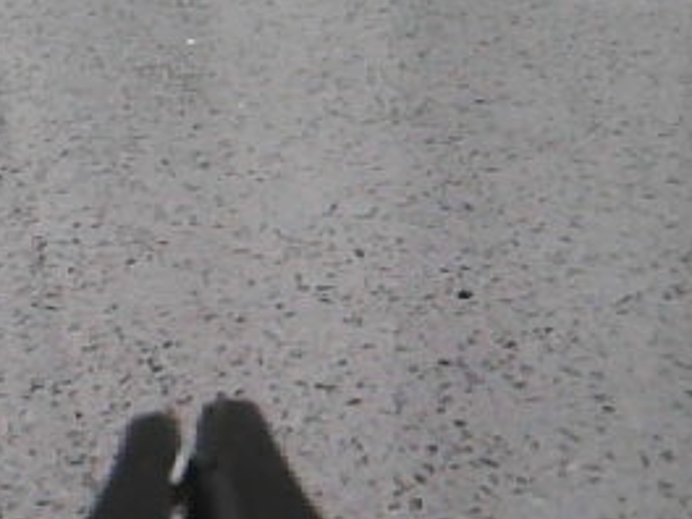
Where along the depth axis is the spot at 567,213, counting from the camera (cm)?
31.2 cm

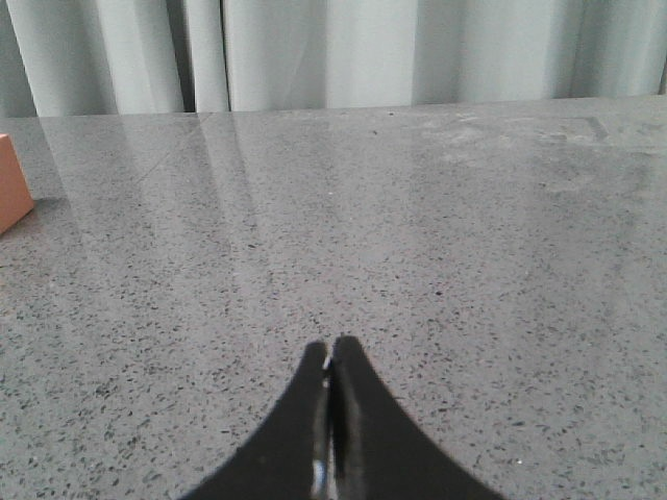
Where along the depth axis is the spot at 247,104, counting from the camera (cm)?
65.4 cm

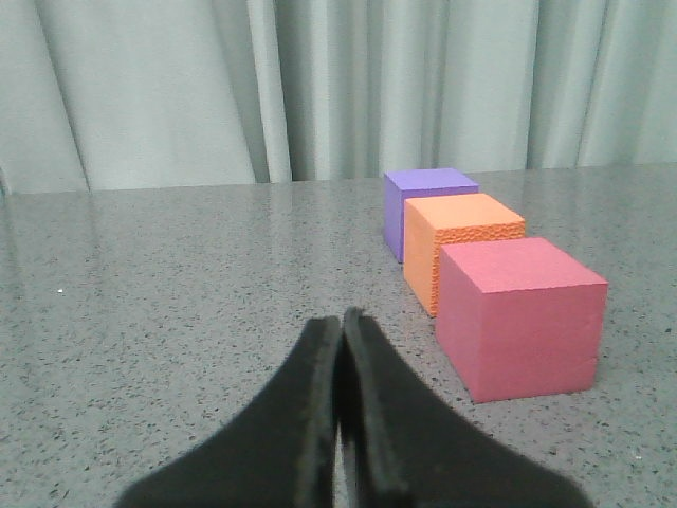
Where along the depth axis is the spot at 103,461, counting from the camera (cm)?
22.0 cm

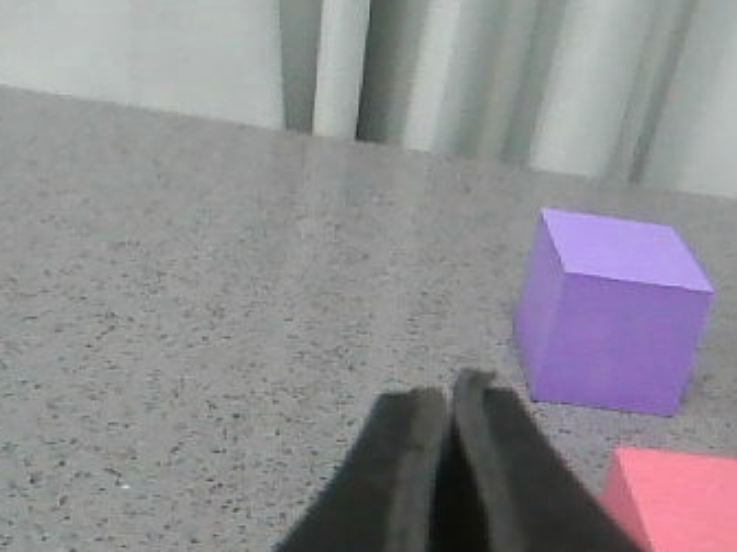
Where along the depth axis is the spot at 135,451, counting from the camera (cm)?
37.3 cm

